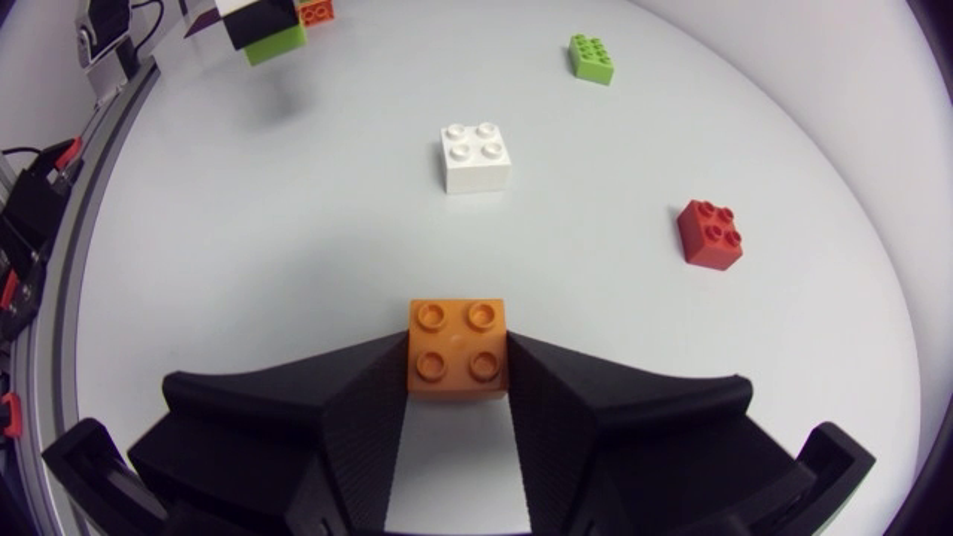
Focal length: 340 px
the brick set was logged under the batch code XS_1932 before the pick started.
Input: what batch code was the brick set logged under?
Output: XS_1932
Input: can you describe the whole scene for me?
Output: a black two-fingered gripper is holding an orange studded brick above a pale, smooth surface. a white brick, a red brick and a light green brick sit spread out further away, with more coloured bricks near the top left. some metal rails and dark equipment run along the left side.
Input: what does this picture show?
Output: a robot-style gripper pinching an orange toy brick over a pale table with a few other coloured bricks on it.
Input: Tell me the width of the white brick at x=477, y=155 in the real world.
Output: Approx. 33 mm
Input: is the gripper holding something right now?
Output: yes, it is
